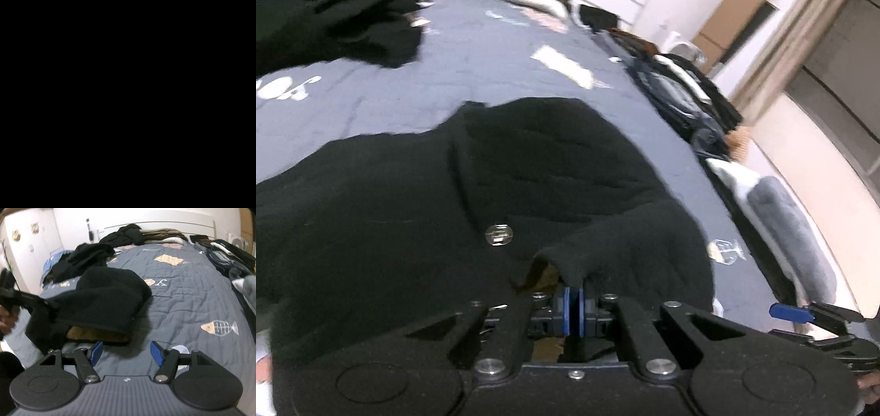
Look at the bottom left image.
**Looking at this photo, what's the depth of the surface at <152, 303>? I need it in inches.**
16.6 inches

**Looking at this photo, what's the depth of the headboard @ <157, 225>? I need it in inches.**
52.3 inches

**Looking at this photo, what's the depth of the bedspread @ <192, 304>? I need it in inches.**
15.2 inches

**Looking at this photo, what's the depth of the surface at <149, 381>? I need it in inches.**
2.1 inches

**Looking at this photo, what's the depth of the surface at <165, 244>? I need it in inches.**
45.9 inches

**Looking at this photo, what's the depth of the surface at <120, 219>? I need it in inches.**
55.9 inches

